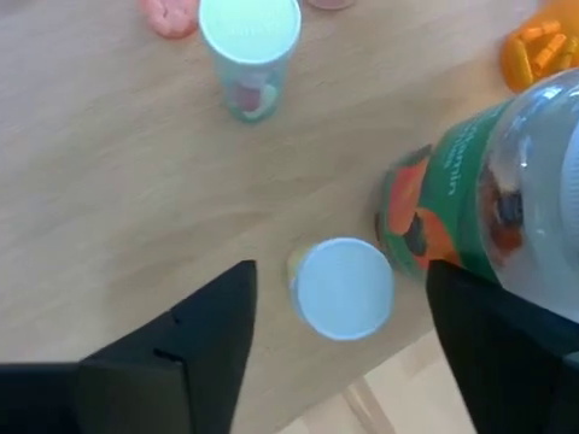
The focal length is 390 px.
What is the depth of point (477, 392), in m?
0.083
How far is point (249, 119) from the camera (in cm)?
16.1
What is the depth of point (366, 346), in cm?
16.8
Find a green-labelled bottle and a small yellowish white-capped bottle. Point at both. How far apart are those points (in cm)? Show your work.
Green-labelled bottle: pixel (498, 198), depth: about 8.3 cm
Small yellowish white-capped bottle: pixel (343, 287), depth: about 10.6 cm
Gap in the image plane: about 3.9 cm
Depth gap = 10.6 - 8.3 = 2.3 cm
Total distance = sqrt(gap in the image plane^2 + depth gap^2) = sqrt(3.9^2 + 2.3^2) = 4.5 cm
